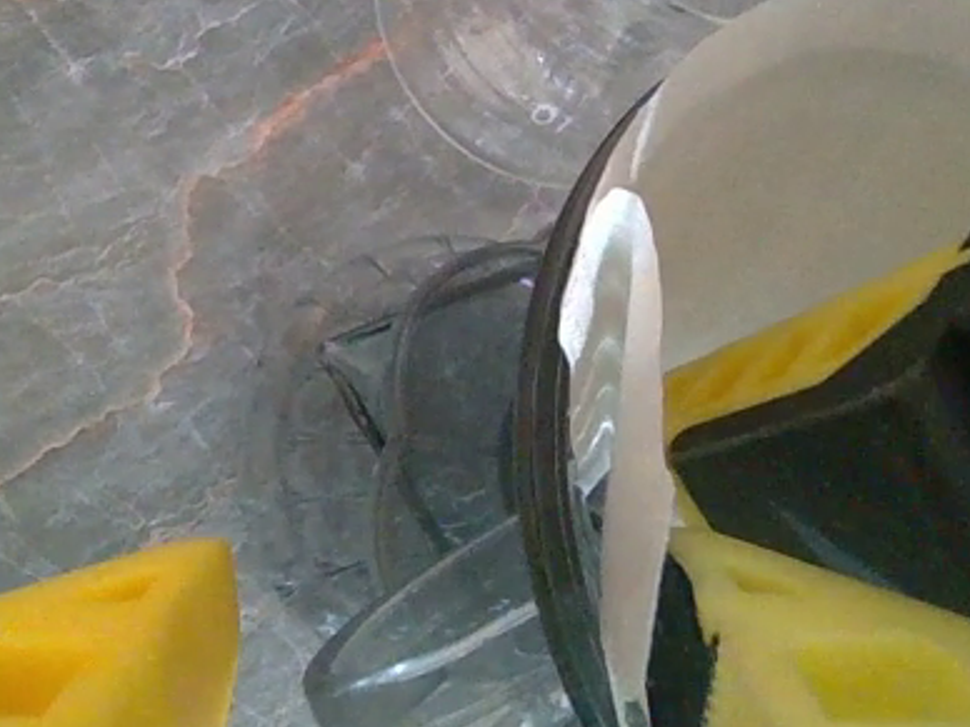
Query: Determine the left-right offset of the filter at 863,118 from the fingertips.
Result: right 0.053 meters
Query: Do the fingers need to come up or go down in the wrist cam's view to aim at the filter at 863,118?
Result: up
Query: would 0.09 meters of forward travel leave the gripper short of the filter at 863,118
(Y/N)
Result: N
